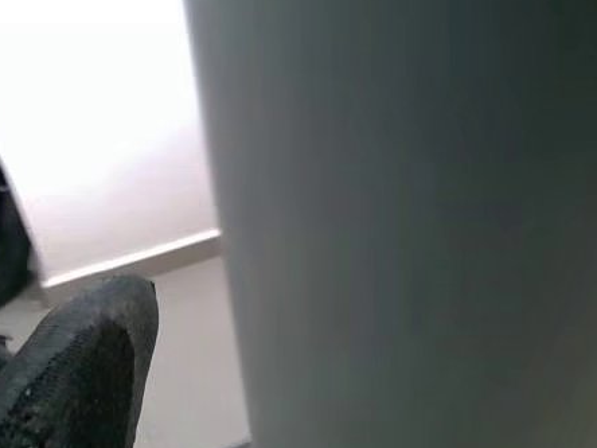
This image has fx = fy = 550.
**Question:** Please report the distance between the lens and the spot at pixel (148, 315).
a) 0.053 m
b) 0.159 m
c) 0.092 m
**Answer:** c

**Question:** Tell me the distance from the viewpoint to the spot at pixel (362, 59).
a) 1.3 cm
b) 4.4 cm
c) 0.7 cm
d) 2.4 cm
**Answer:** b

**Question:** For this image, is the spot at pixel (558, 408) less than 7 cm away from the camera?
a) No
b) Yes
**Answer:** b

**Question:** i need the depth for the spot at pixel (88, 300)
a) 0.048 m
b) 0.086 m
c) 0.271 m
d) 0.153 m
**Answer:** b

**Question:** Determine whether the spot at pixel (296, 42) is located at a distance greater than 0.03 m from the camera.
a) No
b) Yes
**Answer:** b

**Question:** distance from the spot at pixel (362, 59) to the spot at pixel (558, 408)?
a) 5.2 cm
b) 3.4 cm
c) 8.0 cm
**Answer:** b

